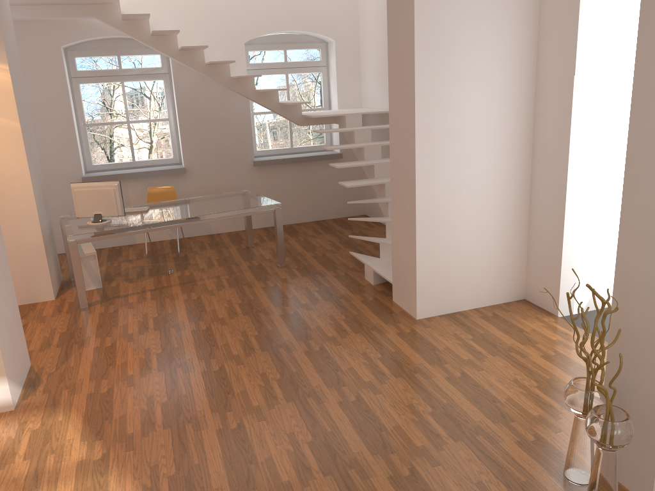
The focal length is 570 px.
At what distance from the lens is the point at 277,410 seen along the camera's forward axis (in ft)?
12.1

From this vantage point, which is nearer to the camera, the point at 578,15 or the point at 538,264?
the point at 578,15

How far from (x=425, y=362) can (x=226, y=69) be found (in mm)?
4635

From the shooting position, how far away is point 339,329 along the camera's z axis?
486 cm

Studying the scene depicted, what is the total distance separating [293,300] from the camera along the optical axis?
219 inches

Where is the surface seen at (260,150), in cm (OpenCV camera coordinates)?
(-101, -142, 846)

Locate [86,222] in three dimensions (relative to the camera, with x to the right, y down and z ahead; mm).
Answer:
(-2530, -238, 5944)

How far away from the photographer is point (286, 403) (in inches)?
149

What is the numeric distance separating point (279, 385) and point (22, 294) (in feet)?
11.0

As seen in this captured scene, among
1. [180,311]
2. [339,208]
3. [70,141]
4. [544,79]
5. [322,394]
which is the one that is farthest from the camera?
[339,208]

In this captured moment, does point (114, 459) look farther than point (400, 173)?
No

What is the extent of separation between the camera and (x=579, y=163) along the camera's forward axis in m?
4.55

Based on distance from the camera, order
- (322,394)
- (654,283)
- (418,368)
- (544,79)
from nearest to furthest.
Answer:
(654,283) → (322,394) → (418,368) → (544,79)

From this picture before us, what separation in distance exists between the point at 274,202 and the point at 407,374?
3.03 meters

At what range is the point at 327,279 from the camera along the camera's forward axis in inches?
240

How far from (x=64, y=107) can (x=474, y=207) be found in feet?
17.6

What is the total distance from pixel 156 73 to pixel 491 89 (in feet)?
16.3

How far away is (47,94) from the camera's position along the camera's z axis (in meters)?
7.12

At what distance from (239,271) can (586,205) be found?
3.70m

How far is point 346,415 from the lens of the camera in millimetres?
3610

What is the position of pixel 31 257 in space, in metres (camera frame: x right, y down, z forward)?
(-3.00, 0.13, 5.74)

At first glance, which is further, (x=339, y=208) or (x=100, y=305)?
(x=339, y=208)

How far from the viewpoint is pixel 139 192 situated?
25.4 feet
